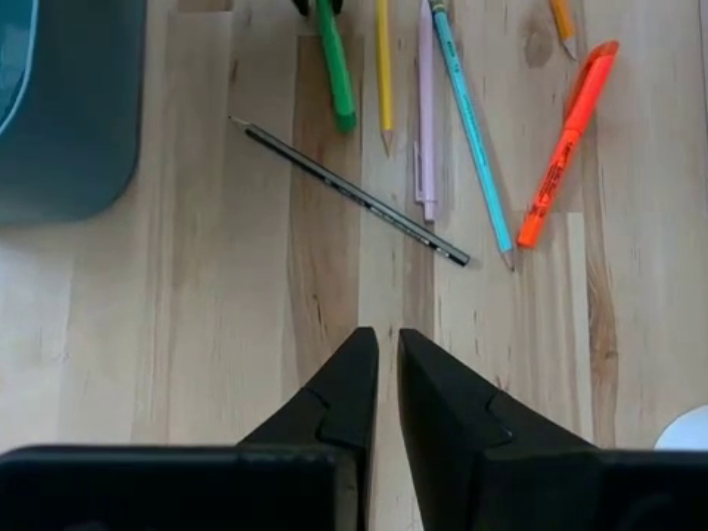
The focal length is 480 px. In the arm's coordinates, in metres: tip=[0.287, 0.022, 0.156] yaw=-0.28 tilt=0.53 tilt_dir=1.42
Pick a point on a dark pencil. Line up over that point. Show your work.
Dark pencil: pixel (347, 192)
Where the gripper would land: (392, 355)
Gap right in the picture ~ -0.026 m
Gap up in the picture ~ 0.097 m
Picture right, in the arm's axes = (cos(yaw), sin(yaw)) = (cos(-0.28), sin(-0.28)) = (0.961, -0.276)
Picture up, in the arm's axes = (-sin(yaw), cos(yaw)) = (0.276, 0.961)
Move = gap right * picture right + gap up * picture up = -0.026 * (0.961, -0.276) + 0.097 * (0.276, 0.961) = (0.002, 0.100) m
Goal = tip + move = (0.287, 0.022) + (0.002, 0.100) = (0.289, 0.122) m
Distance to move = sqrt(0.002**2 + 0.100**2) = 0.100 m
Lined up before moving (within 0.02 m)? 0.100 >= 0.02, so no
